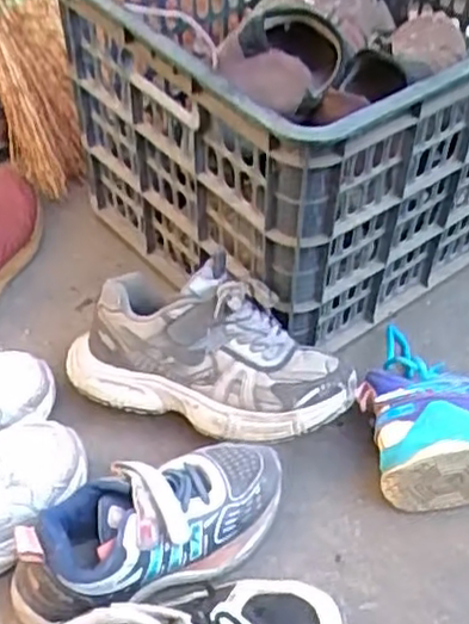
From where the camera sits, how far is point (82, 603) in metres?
0.565

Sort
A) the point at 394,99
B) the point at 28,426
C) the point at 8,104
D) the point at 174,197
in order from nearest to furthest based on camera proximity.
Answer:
the point at 394,99, the point at 28,426, the point at 174,197, the point at 8,104

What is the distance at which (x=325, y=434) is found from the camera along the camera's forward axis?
0.724m

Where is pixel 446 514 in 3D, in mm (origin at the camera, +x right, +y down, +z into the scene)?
(178, 170, 667)

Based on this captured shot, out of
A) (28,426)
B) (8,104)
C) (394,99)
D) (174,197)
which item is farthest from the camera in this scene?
(8,104)

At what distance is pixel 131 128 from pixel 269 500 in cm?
36.3

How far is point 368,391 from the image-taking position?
2.337ft

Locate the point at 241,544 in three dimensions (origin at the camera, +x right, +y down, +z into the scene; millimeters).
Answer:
(6, 182, 628)

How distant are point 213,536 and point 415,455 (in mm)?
169

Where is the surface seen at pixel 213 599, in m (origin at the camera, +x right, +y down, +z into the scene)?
(-0.015, 0.200, 0.559)

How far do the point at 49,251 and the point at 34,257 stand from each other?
0.029m

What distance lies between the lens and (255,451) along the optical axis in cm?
65.4

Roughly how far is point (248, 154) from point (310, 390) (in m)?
0.195

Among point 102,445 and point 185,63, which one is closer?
point 185,63

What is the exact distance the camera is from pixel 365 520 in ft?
2.196

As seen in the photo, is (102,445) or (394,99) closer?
(394,99)

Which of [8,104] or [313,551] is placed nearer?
[313,551]

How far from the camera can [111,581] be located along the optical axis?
1.866 feet

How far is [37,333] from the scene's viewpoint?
82.0cm

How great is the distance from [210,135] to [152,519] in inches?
12.03

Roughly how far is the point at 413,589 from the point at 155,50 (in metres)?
0.466

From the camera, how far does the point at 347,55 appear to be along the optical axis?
69.6 centimetres

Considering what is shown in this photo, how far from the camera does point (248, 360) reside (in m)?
0.677
